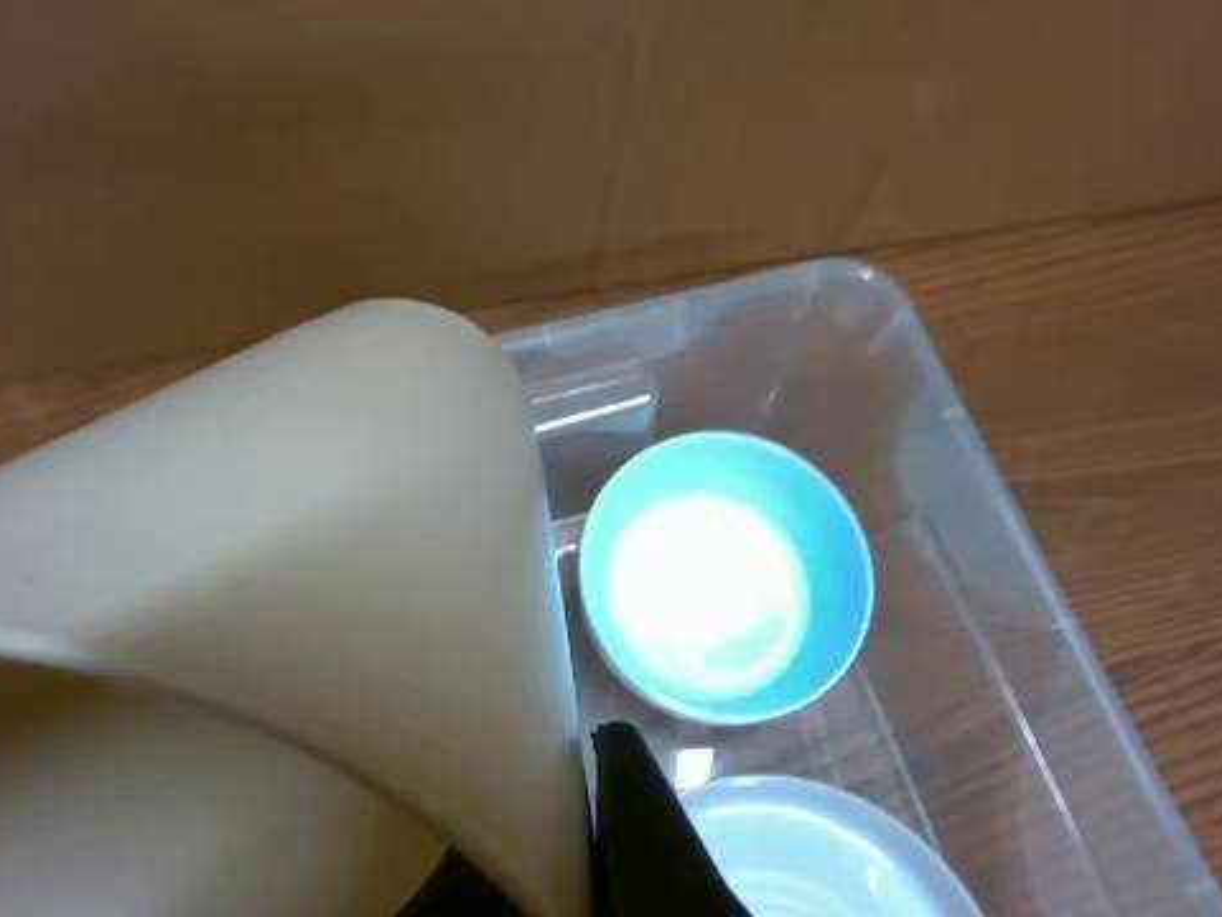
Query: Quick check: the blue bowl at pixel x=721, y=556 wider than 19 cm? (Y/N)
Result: N
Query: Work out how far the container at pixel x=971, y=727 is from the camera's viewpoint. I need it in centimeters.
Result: about 33.4 cm
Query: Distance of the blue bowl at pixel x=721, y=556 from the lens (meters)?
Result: about 0.366 m
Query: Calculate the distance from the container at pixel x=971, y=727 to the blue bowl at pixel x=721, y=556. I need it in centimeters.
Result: about 12.1 cm
